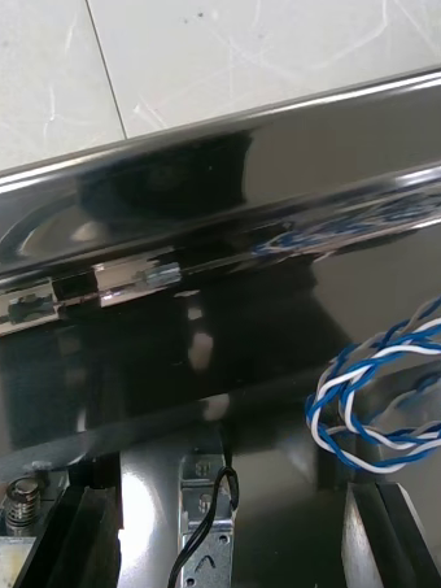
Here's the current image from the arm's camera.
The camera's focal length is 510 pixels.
The extra depth of the spot at column 280, row 483 over the spot at column 231, row 151 is 5.2 cm.
Of the spot at column 258, row 18 and the spot at column 34, row 181, the camera is farther from the spot at column 258, row 18.
Weighing the spot at column 372, row 126 against the spot at column 292, row 42 for camera distance, the nearer is the spot at column 372, row 126.
The z-distance from the camera to the spot at column 273, row 304 is 10.1 cm.
Taking depth into account, the spot at column 280, row 483 and the spot at column 231, row 151 are 8.0 cm apart.
